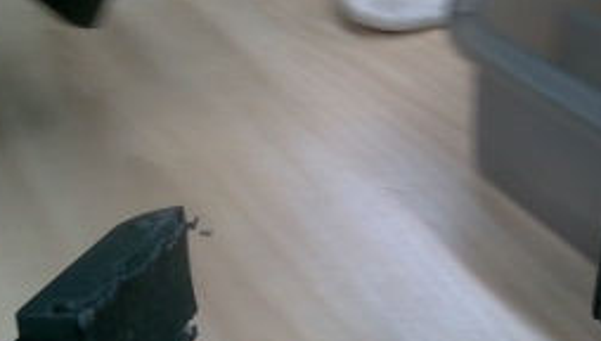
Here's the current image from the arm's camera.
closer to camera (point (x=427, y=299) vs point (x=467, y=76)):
point (x=427, y=299)
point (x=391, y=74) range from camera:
0.27 meters
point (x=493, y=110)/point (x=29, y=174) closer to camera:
point (x=493, y=110)
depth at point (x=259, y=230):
0.23 meters
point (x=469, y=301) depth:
0.18 meters
